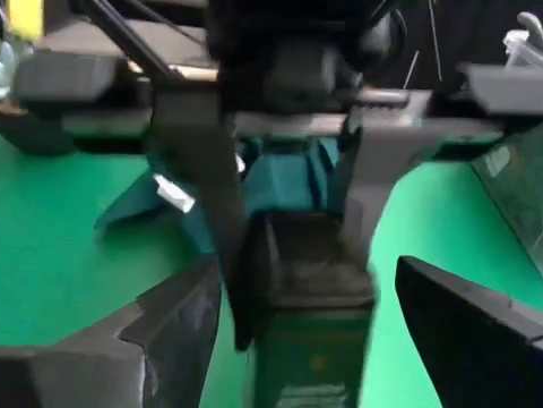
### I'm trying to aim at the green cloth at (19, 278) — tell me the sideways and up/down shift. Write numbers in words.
Left by two hundred seven millimetres and down by ninety-two millimetres

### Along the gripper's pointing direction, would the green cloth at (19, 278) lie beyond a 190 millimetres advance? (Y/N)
N

